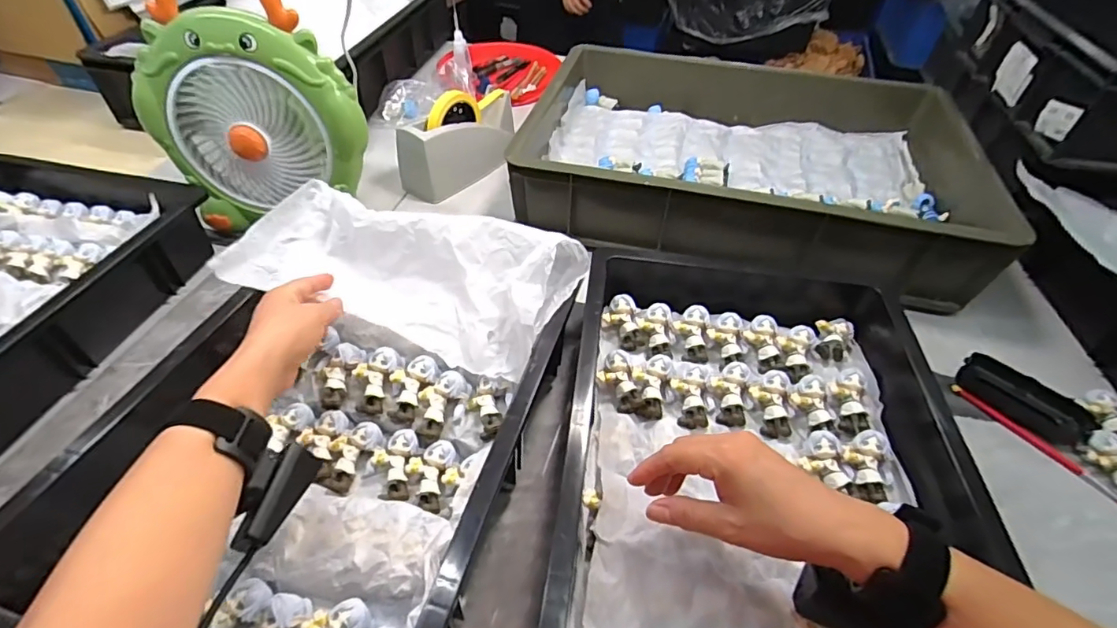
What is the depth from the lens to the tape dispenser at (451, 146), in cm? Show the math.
Edges: (395, 134), (514, 134)
Real size across the view ≈ 18.1 cm
Size in pixels = 514 − 395 = 119 px
Focal length ≈ 520 px
Distance from the camera = focal length × real size / size in pixels = 520 × 18.1 / 119 = 79.1 cm
